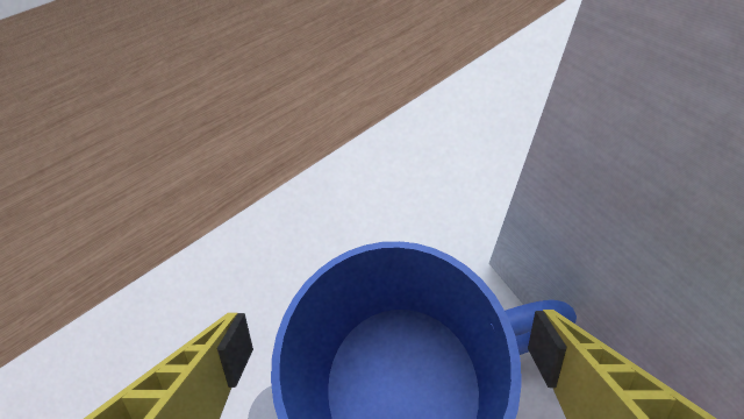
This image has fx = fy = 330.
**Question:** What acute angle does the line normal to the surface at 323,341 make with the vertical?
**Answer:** 90°

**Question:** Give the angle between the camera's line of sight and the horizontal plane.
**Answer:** 53°

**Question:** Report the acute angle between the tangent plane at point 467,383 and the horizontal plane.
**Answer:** 0°

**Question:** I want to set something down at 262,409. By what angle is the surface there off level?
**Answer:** 0°

